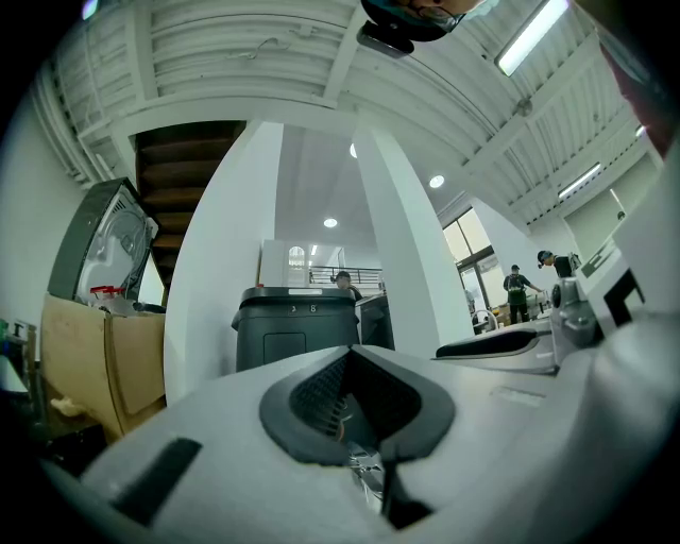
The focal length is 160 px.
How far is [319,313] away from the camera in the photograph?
0.642 meters

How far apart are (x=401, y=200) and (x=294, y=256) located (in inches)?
55.32

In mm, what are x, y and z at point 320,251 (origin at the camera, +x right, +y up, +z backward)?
(-943, 738, -6231)

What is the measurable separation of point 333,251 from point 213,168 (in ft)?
17.515

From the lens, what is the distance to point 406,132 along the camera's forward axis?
1227 millimetres

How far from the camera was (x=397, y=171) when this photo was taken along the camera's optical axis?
706 mm

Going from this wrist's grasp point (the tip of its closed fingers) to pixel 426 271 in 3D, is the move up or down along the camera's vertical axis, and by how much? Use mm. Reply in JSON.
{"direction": "up", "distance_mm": 49}

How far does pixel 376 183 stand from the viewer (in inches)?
30.85

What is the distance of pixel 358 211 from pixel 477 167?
431.6 cm

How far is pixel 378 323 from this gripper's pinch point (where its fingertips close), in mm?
876

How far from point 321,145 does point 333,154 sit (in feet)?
1.357

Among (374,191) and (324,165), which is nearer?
(374,191)

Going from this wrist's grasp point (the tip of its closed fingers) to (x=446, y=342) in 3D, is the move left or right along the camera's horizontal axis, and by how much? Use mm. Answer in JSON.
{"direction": "right", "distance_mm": 305}

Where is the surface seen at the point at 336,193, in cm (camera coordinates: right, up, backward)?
(-26.4, 246.4, -490.7)

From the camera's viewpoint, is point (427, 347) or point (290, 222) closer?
point (427, 347)

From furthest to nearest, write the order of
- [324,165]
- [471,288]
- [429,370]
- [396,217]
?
[471,288]
[324,165]
[396,217]
[429,370]

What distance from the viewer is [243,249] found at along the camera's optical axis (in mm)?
1051

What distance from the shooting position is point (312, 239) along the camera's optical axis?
249.11 inches

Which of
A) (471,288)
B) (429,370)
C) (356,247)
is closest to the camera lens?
(429,370)

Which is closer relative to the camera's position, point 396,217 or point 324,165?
point 396,217

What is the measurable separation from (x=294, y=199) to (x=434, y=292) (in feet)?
17.295

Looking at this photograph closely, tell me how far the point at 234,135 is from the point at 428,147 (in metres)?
1.899

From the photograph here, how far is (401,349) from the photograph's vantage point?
580 mm

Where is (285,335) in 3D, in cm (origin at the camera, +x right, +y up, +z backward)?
(-22.1, -24.5, -55.9)

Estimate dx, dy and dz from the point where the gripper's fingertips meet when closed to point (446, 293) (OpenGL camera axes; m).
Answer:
(0.343, -0.028, -0.386)

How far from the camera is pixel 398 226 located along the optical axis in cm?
61.9

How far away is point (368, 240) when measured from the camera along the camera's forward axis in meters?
6.829
